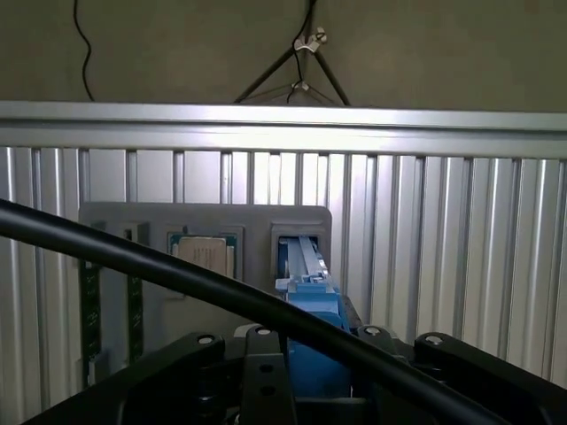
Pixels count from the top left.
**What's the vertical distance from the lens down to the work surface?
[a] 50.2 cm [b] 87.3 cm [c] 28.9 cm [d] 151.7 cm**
[c]

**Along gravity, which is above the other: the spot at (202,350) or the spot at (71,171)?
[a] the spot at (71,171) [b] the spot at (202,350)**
[b]

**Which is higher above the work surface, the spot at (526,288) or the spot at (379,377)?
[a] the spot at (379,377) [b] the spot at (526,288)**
[a]

